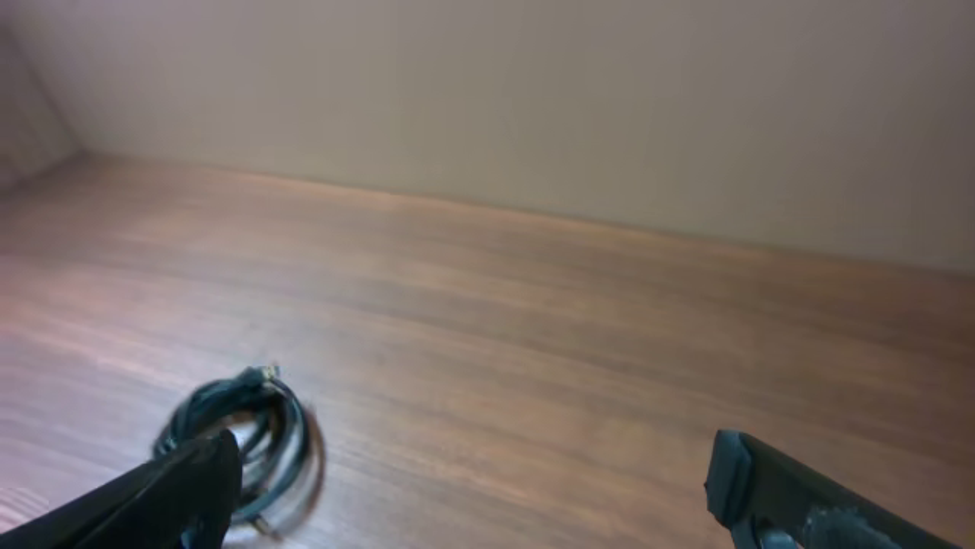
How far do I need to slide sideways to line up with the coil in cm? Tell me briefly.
Approximately 20.3 centimetres to the left.

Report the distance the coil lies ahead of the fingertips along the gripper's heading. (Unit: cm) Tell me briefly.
The coil is 25.8 centimetres ahead.

